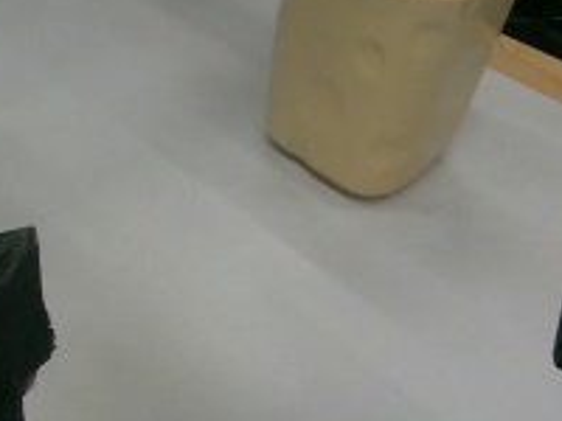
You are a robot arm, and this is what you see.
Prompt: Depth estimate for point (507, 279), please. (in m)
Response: The camera is 0.286 meters from point (507, 279).

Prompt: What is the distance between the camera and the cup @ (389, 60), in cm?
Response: Somewhere near 25.1 centimeters.

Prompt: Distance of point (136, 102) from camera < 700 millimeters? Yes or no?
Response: yes

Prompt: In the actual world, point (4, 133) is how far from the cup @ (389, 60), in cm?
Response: I'd say 19.7 centimeters.

